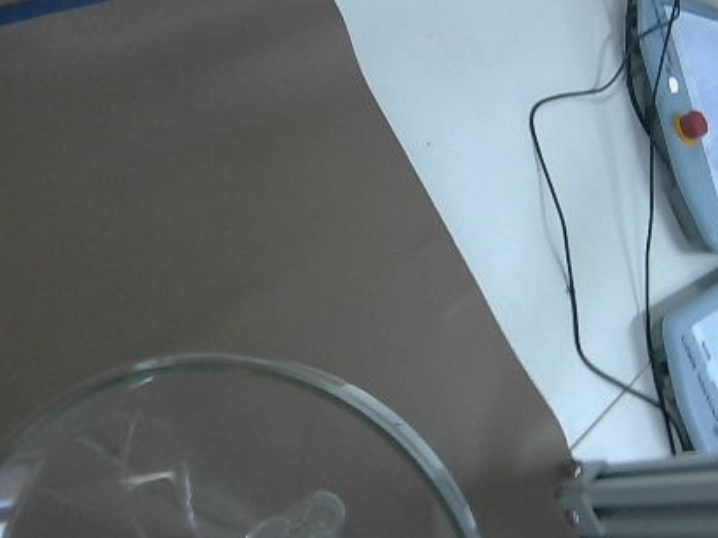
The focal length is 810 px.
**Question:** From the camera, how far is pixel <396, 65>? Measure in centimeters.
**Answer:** 66.7 centimeters

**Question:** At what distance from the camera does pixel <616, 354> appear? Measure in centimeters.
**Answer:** 71.4 centimeters

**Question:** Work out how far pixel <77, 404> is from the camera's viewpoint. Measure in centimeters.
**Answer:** 24.5 centimeters

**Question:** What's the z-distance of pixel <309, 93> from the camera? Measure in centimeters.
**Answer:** 48.1 centimeters

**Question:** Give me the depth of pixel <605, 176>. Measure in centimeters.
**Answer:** 76.9 centimeters

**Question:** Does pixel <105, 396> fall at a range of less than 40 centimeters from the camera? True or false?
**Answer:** true

